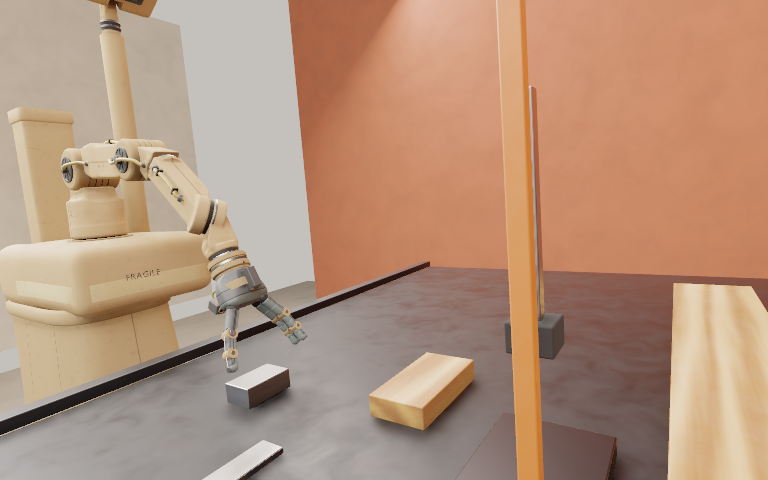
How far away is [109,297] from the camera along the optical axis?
83.9 cm

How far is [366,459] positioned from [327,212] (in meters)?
3.924

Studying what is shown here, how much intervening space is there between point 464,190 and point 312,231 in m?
1.720

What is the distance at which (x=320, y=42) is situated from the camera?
4.095 meters

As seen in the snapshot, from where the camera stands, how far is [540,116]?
3.103 metres

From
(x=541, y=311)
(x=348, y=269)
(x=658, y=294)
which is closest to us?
(x=541, y=311)

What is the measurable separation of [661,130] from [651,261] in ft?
2.733

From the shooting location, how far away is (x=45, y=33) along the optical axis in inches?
161.87

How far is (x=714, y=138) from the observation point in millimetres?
2581

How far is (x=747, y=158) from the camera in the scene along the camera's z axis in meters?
2.510

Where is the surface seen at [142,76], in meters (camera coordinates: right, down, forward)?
(-2.692, -1.822, 4.857)

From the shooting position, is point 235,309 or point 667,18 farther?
point 667,18

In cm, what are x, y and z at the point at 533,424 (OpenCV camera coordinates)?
(11.7, 14.5, 34.1)

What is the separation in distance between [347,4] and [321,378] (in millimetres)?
3936

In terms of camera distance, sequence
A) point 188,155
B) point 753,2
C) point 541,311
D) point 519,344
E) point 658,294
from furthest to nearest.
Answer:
point 188,155 → point 753,2 → point 658,294 → point 541,311 → point 519,344

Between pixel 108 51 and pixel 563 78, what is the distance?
2.787 metres

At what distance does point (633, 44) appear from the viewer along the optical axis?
2.740 m

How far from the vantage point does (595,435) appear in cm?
45.4

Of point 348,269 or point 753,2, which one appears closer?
point 753,2

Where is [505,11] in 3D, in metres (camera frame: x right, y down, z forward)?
(0.087, -0.163, 0.312)

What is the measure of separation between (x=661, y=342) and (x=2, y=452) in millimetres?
972

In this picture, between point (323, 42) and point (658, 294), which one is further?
point (323, 42)

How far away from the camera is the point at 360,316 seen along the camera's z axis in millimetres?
1031
